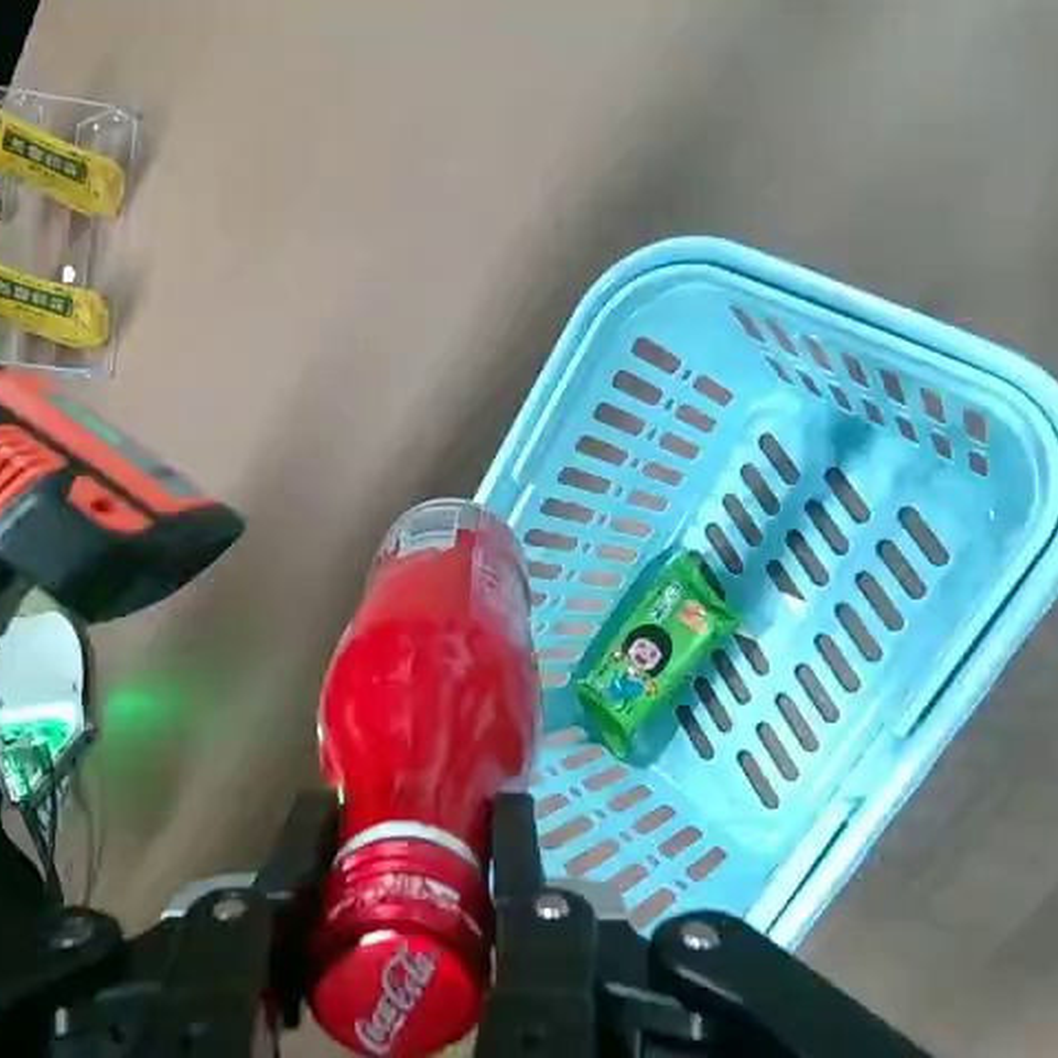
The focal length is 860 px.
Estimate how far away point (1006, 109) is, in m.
0.474
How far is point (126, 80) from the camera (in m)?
0.997
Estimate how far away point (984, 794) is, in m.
0.454
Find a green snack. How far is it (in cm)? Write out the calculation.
Location: (677, 618)
Edges: (591, 717), (706, 580)
Size in the image = √((706 − 591)² + (717 − 580)²) = 179 px
True size ≈ 11.5 cm
Distance from the camera = focal length × true size ÷ size in the image = 860 × 11.5 ÷ 179 = 55.3 cm
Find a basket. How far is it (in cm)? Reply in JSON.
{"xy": [880, 479], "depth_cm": 49.3}
